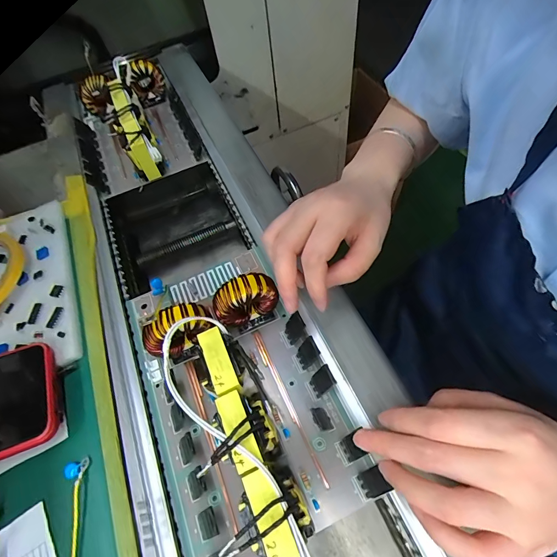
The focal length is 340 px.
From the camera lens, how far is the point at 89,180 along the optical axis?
14.69 inches

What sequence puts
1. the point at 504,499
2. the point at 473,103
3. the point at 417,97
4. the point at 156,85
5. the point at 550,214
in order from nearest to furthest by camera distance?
the point at 504,499
the point at 550,214
the point at 473,103
the point at 417,97
the point at 156,85

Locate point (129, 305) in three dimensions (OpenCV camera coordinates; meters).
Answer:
(-0.138, 0.025, 0.316)

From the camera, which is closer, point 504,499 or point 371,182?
point 504,499

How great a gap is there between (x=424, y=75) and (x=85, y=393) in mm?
384

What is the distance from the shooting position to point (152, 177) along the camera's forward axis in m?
0.398

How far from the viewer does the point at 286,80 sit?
69.7 cm

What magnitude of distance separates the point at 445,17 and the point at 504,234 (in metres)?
0.172

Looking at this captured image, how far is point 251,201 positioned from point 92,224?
16.7 centimetres

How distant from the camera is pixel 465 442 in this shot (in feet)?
0.567

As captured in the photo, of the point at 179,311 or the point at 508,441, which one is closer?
the point at 508,441

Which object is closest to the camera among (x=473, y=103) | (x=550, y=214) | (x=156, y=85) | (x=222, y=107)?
(x=550, y=214)

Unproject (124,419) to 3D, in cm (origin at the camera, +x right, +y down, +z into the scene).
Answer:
(-11.4, 10.5, 25.4)

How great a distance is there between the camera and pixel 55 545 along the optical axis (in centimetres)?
21.8

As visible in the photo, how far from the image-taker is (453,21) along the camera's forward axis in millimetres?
248

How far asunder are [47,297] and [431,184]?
410mm

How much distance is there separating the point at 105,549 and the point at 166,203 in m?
0.379

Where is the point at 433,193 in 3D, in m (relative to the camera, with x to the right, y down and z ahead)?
(0.180, -0.098, 0.398)

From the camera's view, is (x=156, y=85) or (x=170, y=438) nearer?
(x=170, y=438)

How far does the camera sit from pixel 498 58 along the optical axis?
0.716ft

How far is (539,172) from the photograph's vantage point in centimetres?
20.3

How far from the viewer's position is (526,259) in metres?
0.196

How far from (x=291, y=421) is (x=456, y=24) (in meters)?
0.310
